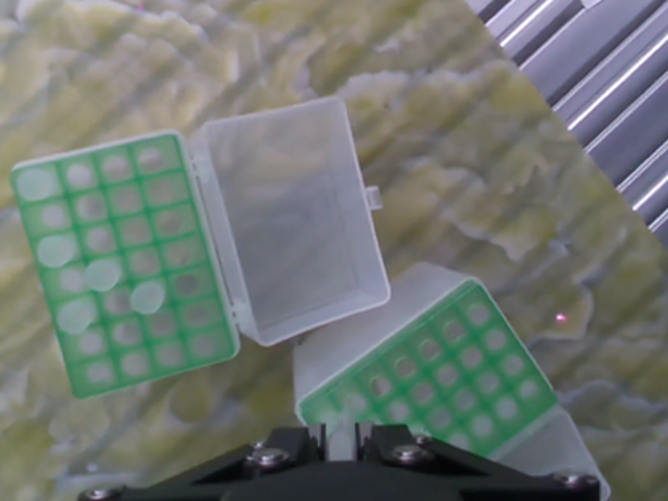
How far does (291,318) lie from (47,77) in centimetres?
23.0

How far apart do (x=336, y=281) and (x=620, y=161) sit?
0.767 ft

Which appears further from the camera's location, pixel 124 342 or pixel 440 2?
pixel 440 2

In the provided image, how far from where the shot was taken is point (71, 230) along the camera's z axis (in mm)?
364

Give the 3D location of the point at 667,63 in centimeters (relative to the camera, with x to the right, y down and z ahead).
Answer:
(25.1, -14.1, 54.0)

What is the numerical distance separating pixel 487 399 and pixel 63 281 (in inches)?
9.14

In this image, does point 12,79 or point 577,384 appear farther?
point 577,384

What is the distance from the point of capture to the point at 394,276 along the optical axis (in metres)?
0.53

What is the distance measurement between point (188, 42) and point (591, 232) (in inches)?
12.73

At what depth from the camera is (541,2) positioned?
0.52 meters

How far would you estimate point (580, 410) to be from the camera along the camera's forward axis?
55.5 centimetres

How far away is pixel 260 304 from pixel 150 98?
0.527 ft

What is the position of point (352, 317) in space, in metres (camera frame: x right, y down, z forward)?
(0.013, 0.045, 0.492)

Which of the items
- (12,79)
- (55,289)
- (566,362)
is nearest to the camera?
(55,289)

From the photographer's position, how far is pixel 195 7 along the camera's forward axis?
1.620ft

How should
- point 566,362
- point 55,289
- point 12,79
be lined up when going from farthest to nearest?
point 566,362 > point 12,79 > point 55,289

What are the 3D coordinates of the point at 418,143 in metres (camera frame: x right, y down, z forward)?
(0.061, -0.077, 0.521)

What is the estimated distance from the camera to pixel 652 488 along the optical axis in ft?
1.86

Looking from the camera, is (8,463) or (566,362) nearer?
(8,463)

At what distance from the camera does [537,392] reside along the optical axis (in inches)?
15.92

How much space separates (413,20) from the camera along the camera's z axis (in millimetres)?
512

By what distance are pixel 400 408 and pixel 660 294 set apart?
27.0 centimetres

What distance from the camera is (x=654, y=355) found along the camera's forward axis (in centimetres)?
55.7
